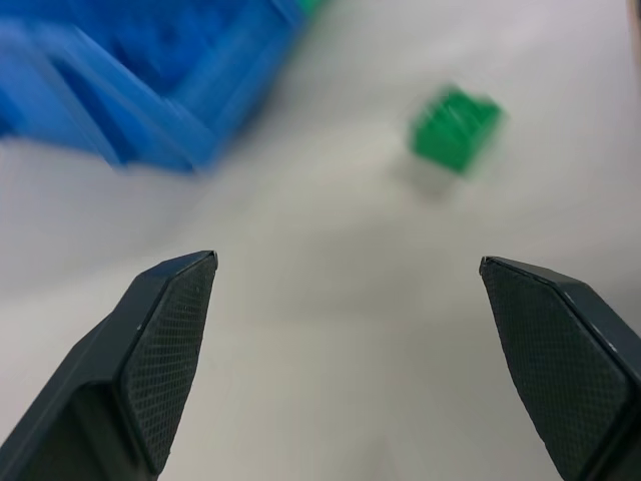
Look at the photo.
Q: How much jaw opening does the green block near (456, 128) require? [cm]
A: ~3.5 cm
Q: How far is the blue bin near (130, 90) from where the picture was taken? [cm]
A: ~17.0 cm
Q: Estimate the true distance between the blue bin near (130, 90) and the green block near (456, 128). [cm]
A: ~14.8 cm
